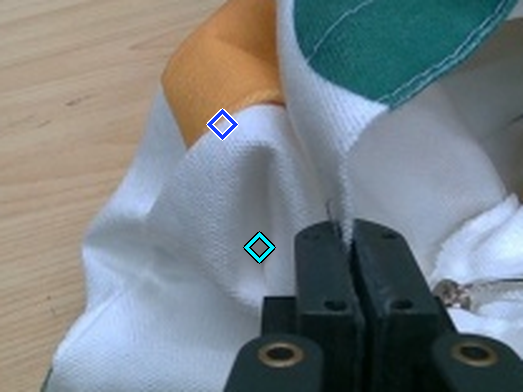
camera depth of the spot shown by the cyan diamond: 110 millimetres
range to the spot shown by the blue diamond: 103 millimetres
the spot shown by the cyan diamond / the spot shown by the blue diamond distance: 26 millimetres
